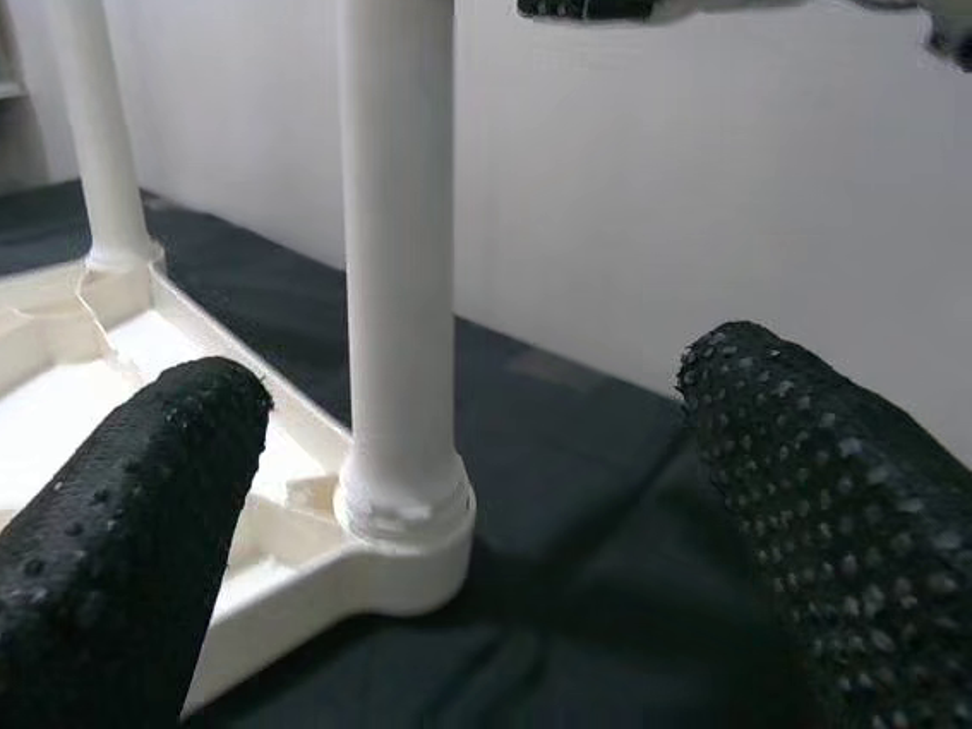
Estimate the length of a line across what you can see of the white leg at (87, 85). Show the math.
True span ≈ 3.8 cm
Edges: (64, 89), (116, 81)
Span in the image = √((116 − 64)² + (89 − 81)²) = 53 px
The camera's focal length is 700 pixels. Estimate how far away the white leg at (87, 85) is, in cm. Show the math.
Depth = focal length × true span / span in the image = 700 × 3.8 / 53 = 50.2 cm
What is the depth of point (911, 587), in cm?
6.1
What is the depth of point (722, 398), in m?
0.092
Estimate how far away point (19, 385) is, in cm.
46.7
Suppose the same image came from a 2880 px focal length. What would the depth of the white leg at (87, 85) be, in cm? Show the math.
Depth = focal length × true span / span in the image = 2880 × 3.8 / 53 = 206.5 cm
